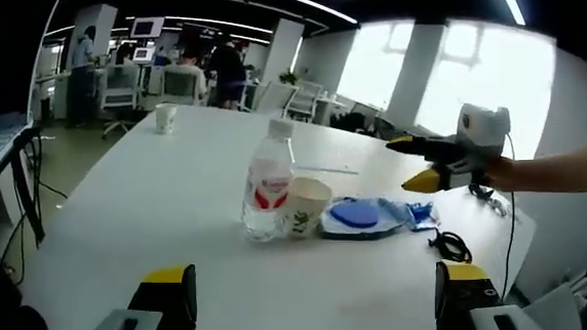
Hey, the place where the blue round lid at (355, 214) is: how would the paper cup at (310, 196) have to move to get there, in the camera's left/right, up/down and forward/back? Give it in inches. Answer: 3.6 to the right, 1.9 down, 4.2 forward
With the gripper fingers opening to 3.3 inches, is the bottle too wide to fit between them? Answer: no
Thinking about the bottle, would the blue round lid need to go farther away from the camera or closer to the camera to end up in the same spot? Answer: closer
